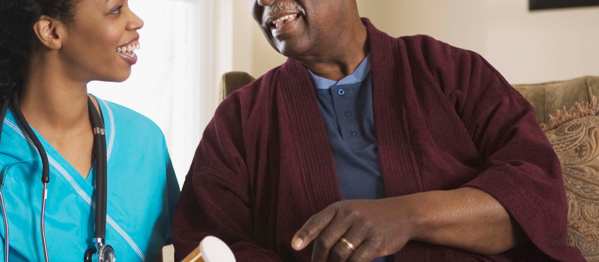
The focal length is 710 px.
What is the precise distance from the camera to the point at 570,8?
9.52ft

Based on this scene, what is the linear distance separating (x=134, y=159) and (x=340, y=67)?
1.57 feet

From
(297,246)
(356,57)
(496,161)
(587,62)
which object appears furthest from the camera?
(587,62)

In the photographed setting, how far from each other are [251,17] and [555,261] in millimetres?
2254

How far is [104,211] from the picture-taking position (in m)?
1.28

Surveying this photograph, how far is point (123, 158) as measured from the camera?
55.8 inches

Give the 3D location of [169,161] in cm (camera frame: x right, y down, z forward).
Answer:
(-29, 7, 155)

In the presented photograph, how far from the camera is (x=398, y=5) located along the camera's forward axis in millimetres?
3356

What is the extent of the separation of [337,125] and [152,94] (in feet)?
5.88

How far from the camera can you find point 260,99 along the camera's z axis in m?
1.46

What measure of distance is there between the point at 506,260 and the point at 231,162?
529mm

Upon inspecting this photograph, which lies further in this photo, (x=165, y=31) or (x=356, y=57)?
(x=165, y=31)

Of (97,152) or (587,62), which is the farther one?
(587,62)

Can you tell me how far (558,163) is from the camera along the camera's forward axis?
1.29 meters

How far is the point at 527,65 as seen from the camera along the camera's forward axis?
2994 mm

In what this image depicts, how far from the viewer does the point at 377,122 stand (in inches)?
54.6

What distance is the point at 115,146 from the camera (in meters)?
1.42

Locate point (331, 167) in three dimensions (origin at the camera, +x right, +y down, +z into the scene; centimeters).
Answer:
(6, 7, 133)

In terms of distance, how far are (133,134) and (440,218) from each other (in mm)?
669

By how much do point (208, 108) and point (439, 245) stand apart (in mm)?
2110

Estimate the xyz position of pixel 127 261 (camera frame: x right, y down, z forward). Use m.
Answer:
(-0.33, 0.25, 1.33)

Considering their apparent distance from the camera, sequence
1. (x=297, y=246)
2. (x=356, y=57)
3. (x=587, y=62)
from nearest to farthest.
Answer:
(x=297, y=246)
(x=356, y=57)
(x=587, y=62)
